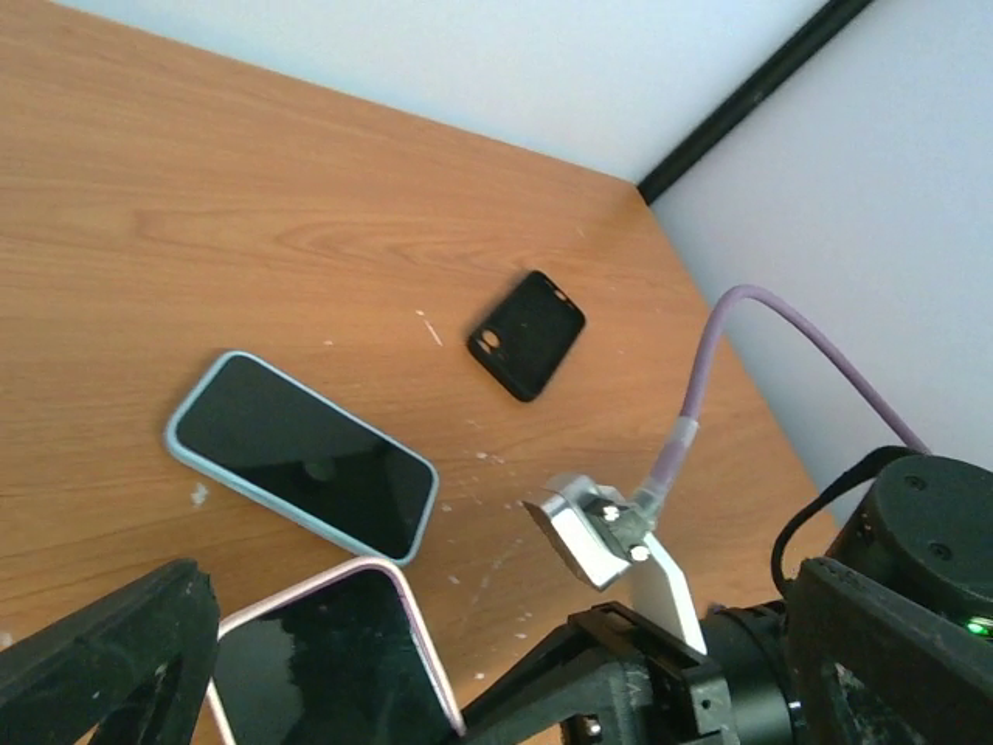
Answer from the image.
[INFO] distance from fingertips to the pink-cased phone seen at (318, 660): 0.160 meters.
